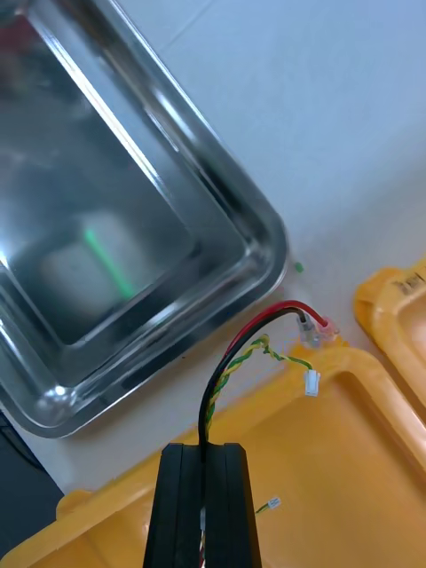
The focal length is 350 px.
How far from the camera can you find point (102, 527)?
0.30 meters

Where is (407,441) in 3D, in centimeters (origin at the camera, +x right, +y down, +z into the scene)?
(12.9, 10.1, 22.1)

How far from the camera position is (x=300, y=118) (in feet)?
0.82

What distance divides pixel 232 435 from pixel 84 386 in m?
0.13

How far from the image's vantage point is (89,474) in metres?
0.30

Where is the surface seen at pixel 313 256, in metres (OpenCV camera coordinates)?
(0.080, -0.020, 0.259)

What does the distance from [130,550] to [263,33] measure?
0.43 m

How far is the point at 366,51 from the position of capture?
0.787 ft

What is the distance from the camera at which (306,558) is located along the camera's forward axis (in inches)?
10.91

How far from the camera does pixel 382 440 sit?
260 mm

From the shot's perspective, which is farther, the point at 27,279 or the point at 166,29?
the point at 27,279

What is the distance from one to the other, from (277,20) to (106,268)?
22.2cm

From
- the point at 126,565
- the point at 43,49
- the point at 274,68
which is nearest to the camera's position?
the point at 274,68

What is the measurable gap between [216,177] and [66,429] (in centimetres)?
23.0

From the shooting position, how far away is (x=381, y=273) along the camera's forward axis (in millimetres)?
246

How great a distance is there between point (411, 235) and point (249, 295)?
12.3cm

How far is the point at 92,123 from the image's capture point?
27.4cm

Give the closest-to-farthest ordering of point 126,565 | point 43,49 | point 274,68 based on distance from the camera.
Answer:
point 274,68, point 43,49, point 126,565

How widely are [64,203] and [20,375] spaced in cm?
14.8

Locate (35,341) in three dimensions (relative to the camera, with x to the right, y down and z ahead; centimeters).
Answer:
(-14.5, 4.9, 29.9)

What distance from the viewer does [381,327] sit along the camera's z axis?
218 millimetres

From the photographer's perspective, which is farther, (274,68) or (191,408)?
(191,408)
